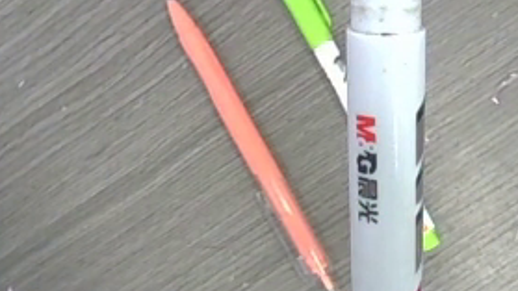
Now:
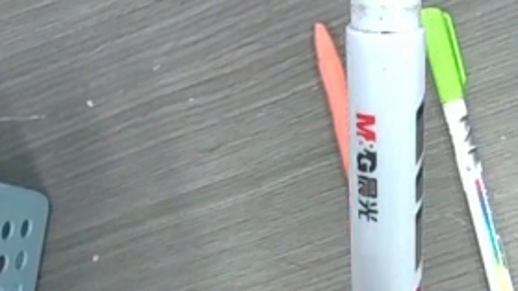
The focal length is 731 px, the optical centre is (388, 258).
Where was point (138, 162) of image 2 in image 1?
[27, 184]
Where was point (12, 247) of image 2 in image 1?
out of view
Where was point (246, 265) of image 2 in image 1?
[161, 261]
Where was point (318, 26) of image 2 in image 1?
[170, 3]
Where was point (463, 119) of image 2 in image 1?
[336, 60]
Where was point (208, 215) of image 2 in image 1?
[111, 220]
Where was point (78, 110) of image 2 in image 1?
out of view
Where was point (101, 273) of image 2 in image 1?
out of view
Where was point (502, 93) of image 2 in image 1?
hidden
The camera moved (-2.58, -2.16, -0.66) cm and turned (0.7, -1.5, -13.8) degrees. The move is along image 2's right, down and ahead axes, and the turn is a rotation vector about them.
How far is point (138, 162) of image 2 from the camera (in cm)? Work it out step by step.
Same point in image 1: (27, 184)
Lens distortion: small
Corrected for the turn = (27, 184) rotated by (-0.7, 1.5, 13.8) degrees = (77, 113)
Shift in x = 77 - 138 = -61 px
Pixels from centre = 77 - 388 = -311 px
Depth = (focal length · move right - pixels from centre · move ahead) / shift = (731 · (-2.58) - (-311) · (-0.66)) / (-61) = (-1885.98 - 205.26) / (-61) = -2091.24 / (-61) = 34.3 cm
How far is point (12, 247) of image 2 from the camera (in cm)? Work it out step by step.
Same point in image 1: out of view, so can't triangulate
Depth by eye ≈ 31.5 cm
